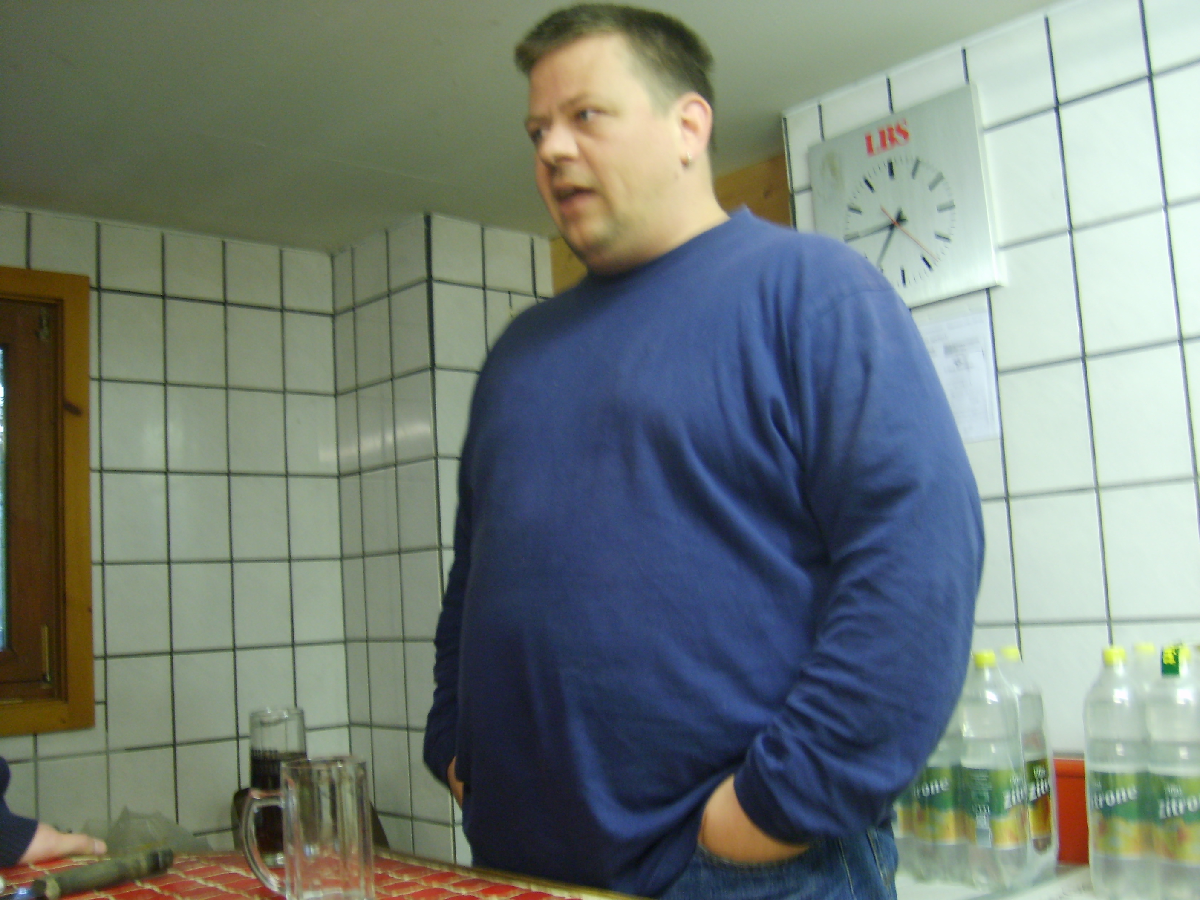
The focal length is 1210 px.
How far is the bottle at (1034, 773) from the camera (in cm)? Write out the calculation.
Opposite edges: (1014, 646), (1050, 873)
Physical span ~ 34.1 cm
Span in pixels = sqrt((1050 - 1014)**2 + (873 - 646)**2) = 230 px
Distance = focal length * physical span / span in pixels = 1210 * 34.1 / 230 = 179.4 cm
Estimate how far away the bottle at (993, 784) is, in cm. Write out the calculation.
Opposite edges: (983, 651), (1001, 888)
Physical span ~ 34.2 cm
Span in pixels = sqrt((1001 - 983)**2 + (888 - 651)**2) = 238 px
Distance = focal length * physical span / span in pixels = 1210 * 34.2 / 238 = 173.9 cm
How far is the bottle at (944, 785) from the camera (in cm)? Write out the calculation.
Opposite edges: (954, 711), (963, 882)
Physical span ~ 25.4 cm
Span in pixels = sqrt((963 - 954)**2 + (882 - 711)**2) = 171 px
Distance = focal length * physical span / span in pixels = 1210 * 25.4 / 171 = 179.7 cm
